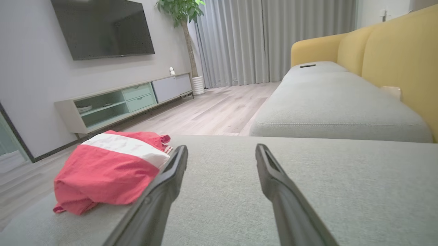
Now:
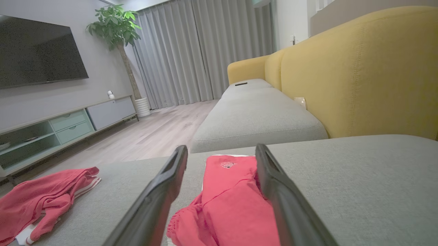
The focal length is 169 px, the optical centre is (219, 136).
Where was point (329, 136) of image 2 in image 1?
[434, 139]
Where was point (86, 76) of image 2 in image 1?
[153, 52]
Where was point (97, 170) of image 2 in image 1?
[169, 138]
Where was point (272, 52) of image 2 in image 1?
[350, 29]
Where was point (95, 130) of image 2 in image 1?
[157, 103]
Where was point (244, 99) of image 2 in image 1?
[315, 83]
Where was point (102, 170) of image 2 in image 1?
[172, 140]
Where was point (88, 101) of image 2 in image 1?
[152, 75]
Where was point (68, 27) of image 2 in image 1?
[140, 4]
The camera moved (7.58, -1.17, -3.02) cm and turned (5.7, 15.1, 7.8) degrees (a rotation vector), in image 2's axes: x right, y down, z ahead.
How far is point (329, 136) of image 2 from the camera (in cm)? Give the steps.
In image 1: (434, 139)
Lens distortion: too large to triangulate
Depth by eye ≈ 65.1 cm
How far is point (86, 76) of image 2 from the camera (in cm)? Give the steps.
In image 1: (153, 52)
Lens distortion: small
Corrected for the turn = (153, 52) rotated by (-5.7, -15.1, -7.8) degrees = (87, 74)
Disparity in y = 74 - 76 = -2 px, too small to triangulate
Depth by eye ≈ 246.9 cm
